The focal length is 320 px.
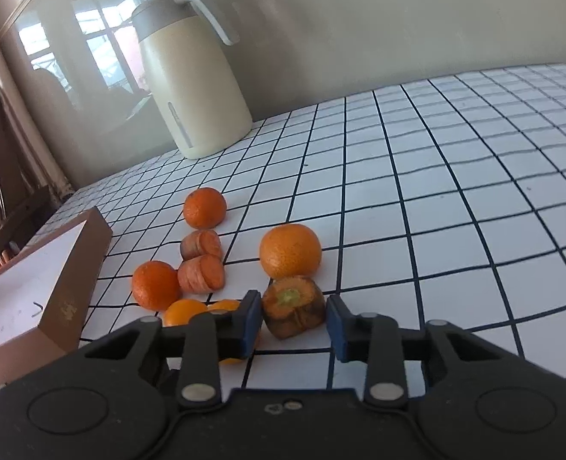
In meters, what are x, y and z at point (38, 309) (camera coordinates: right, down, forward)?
(-0.309, 0.099, 0.306)

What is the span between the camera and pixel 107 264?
1.084 feet

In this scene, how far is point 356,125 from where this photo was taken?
0.377m

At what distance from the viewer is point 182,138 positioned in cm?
46.7

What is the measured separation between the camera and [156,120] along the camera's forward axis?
0.609 metres

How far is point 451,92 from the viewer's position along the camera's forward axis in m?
0.370

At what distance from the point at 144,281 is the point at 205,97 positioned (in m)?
0.317

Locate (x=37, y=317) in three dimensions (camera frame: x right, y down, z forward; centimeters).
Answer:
(-30.0, 10.6, 29.2)

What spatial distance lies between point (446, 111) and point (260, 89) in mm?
331

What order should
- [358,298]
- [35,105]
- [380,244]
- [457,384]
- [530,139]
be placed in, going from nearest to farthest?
[457,384] < [358,298] < [380,244] < [530,139] < [35,105]

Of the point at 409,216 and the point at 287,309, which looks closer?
the point at 287,309

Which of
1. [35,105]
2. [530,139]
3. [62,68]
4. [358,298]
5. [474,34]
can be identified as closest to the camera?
[358,298]

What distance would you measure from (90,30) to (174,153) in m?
0.359

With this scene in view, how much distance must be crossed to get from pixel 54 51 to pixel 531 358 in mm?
926

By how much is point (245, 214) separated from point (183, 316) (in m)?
0.146

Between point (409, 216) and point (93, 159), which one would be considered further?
point (93, 159)

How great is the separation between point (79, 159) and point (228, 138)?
520 millimetres

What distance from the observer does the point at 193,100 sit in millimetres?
430

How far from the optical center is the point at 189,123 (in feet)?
1.466

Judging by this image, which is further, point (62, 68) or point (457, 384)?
point (62, 68)

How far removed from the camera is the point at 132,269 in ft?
0.984

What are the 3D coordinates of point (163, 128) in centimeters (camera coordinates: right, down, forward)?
(-25.3, -21.3, 61.8)

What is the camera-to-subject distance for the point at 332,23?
438 millimetres
